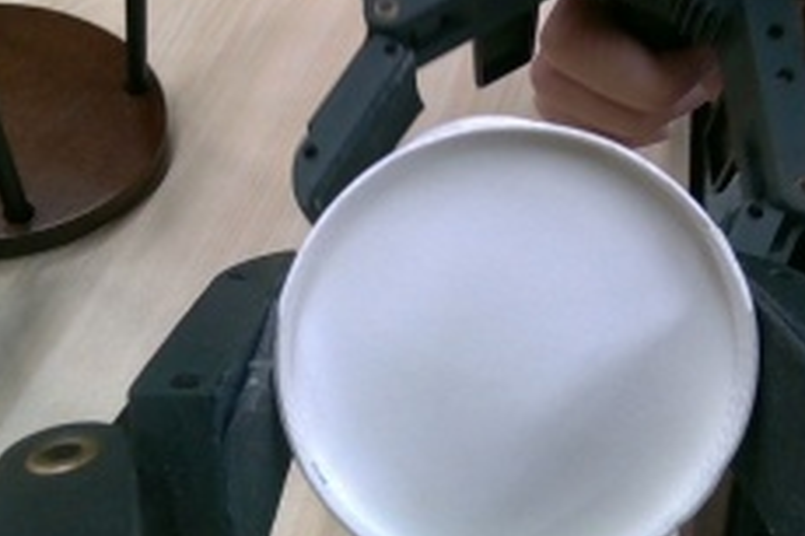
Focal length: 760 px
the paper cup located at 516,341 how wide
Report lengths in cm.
5.1 centimetres
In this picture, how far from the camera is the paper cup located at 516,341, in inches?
3.3 inches
